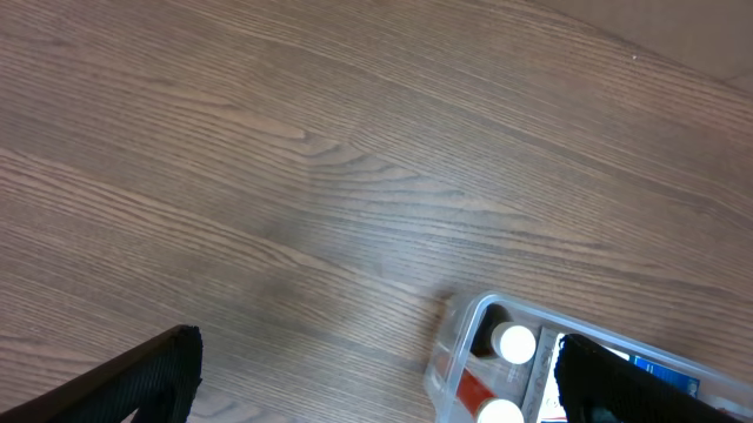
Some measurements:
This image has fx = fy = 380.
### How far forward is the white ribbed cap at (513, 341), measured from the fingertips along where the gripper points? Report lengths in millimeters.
Roughly 156 millimeters.

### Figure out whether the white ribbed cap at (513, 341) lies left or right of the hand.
Hmm, right.

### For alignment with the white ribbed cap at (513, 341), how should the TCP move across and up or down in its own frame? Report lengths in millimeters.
The gripper should go 107 millimeters right and 153 millimeters down.

